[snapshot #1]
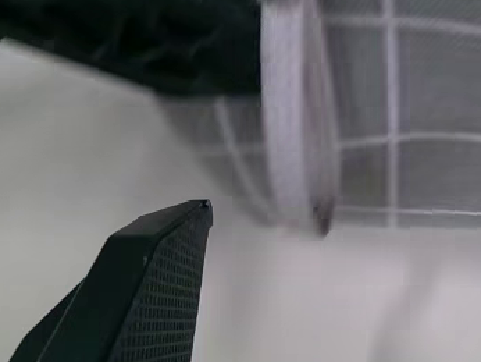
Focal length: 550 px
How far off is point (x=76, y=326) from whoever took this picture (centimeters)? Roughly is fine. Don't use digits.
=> six centimetres
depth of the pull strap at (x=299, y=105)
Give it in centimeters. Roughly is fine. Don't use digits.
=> eleven centimetres
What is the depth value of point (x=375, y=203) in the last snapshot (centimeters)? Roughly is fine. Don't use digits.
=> seventeen centimetres
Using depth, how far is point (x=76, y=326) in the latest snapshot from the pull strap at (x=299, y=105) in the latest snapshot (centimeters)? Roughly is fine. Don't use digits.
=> six centimetres
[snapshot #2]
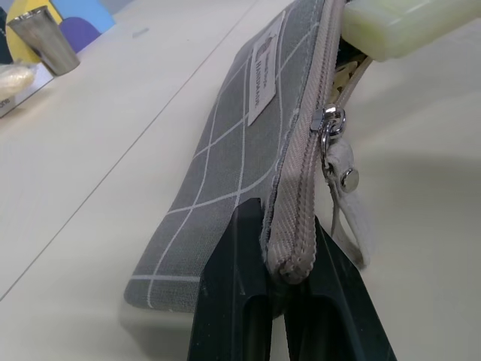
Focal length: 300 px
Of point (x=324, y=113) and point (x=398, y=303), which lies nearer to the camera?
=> point (x=324, y=113)
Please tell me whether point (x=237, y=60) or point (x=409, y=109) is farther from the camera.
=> point (x=237, y=60)
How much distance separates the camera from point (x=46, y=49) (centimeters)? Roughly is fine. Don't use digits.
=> forty-four centimetres
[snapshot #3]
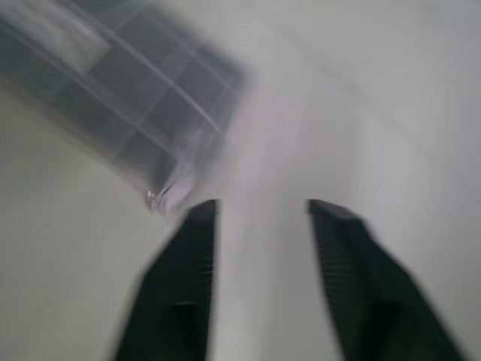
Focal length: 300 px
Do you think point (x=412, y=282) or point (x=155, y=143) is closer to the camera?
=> point (x=412, y=282)
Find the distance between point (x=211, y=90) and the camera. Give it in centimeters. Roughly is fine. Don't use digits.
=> twenty-two centimetres
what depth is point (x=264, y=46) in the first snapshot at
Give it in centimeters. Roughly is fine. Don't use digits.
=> eleven centimetres
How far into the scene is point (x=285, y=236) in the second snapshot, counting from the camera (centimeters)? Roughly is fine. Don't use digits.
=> six centimetres
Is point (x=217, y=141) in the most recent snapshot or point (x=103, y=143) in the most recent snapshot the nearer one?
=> point (x=103, y=143) in the most recent snapshot
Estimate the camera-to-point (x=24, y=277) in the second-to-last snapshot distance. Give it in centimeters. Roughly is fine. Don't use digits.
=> eighteen centimetres
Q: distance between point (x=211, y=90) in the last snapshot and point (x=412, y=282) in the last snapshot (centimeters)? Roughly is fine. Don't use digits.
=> nineteen centimetres
